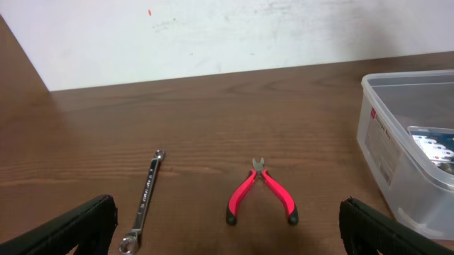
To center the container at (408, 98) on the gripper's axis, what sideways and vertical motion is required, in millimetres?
Right: 249 millimetres / down: 29 millimetres.
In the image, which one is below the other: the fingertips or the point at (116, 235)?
The point at (116, 235).
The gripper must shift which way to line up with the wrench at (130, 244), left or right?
Left.
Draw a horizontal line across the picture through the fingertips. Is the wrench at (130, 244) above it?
No.
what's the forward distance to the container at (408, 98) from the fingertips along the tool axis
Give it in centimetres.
23.1 centimetres.
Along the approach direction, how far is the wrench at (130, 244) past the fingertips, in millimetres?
98 millimetres.
